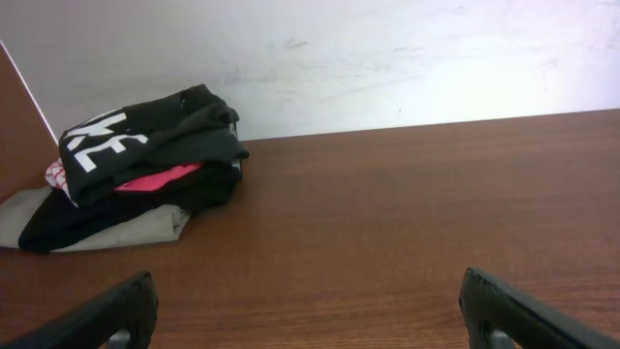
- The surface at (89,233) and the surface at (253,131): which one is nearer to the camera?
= surface at (89,233)
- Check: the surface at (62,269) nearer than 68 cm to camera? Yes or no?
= yes
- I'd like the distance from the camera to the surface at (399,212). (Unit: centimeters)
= 39.1
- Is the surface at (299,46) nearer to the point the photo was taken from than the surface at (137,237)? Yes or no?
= no
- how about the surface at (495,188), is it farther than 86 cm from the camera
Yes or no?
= no
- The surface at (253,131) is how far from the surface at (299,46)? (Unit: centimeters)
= 18.9
